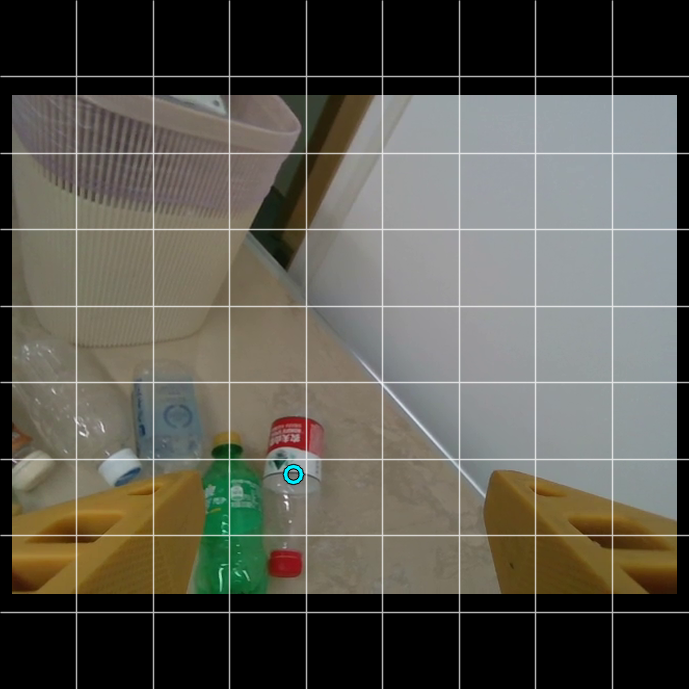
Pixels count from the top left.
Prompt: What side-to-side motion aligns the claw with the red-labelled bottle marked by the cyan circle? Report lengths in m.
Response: left 0.053 meters

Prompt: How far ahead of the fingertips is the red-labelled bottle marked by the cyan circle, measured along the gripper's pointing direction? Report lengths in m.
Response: 0.244 meters

